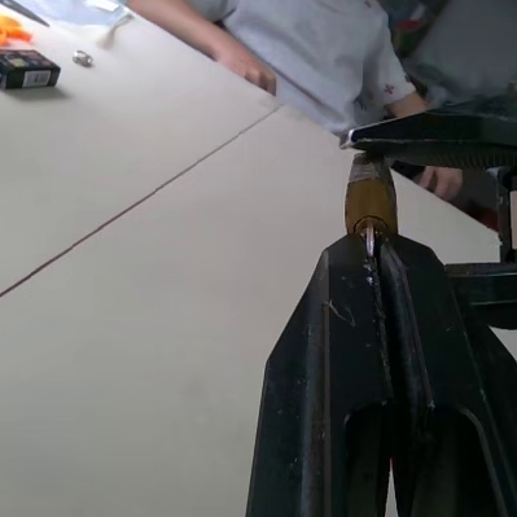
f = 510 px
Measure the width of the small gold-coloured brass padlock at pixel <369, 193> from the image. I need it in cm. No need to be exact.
1 centimetre
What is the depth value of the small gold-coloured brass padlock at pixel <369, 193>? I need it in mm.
108 millimetres
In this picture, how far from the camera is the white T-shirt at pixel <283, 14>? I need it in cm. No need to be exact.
92 centimetres
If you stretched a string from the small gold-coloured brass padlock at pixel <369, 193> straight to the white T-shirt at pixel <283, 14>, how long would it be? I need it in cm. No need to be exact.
88 centimetres
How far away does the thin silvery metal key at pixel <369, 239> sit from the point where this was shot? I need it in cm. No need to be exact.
10 centimetres
